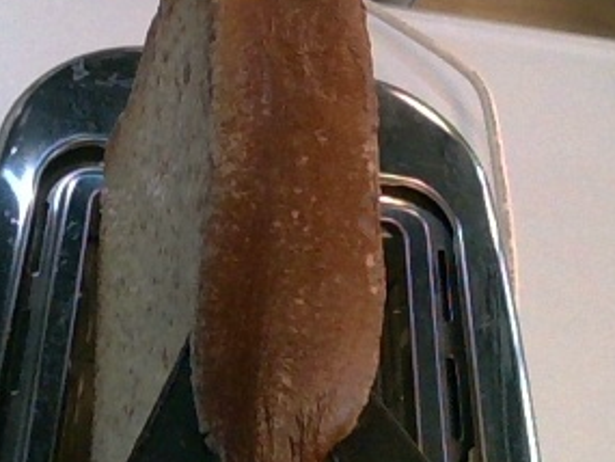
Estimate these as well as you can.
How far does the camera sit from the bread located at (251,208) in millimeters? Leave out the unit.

78

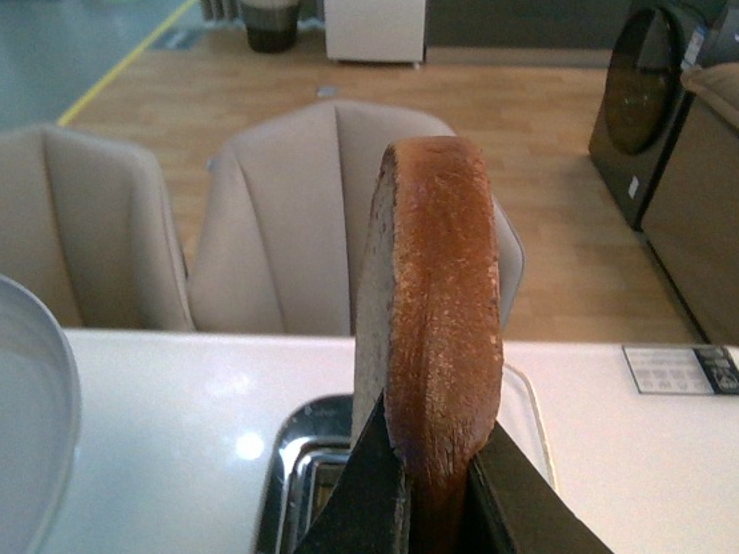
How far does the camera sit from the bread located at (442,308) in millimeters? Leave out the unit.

79

